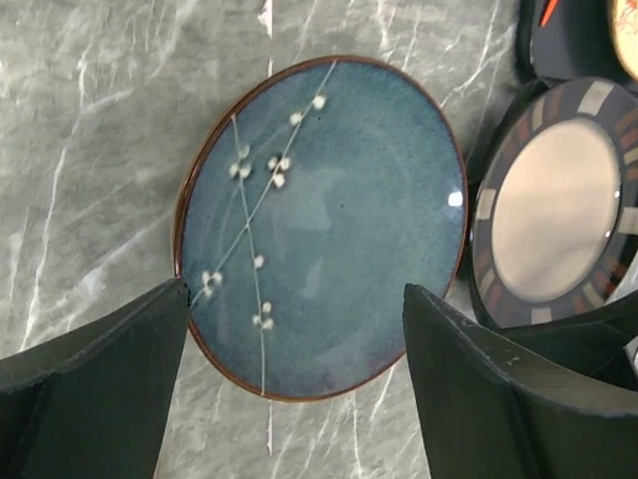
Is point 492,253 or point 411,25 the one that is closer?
point 411,25

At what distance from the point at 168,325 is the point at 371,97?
0.690 ft

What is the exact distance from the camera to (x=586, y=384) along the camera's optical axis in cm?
7.7

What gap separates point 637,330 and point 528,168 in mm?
146

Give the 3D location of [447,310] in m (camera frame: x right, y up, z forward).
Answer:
(0.030, -0.017, 0.115)

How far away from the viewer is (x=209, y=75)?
0.28 metres

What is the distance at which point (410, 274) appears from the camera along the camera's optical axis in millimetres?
354

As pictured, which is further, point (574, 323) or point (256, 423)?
point (256, 423)

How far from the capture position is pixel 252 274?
0.28 metres

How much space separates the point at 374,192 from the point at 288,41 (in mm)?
112

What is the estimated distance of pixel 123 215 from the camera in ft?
0.90

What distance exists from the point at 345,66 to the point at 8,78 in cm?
17.1

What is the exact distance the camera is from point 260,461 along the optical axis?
1.198 ft

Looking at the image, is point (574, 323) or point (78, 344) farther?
point (574, 323)

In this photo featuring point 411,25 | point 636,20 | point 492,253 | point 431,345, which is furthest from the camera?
point 636,20

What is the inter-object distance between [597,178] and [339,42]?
0.886 feet

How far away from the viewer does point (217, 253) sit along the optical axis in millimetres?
264

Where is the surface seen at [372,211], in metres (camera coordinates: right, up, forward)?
(0.036, 0.019, 0.328)

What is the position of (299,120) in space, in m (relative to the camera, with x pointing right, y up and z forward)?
(-0.011, 0.067, 0.275)

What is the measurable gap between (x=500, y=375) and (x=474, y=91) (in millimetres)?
371

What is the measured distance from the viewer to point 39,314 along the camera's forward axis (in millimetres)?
261

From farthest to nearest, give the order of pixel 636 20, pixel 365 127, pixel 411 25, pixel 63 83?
pixel 636 20 > pixel 411 25 > pixel 365 127 > pixel 63 83

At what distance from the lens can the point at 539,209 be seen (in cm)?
41.2
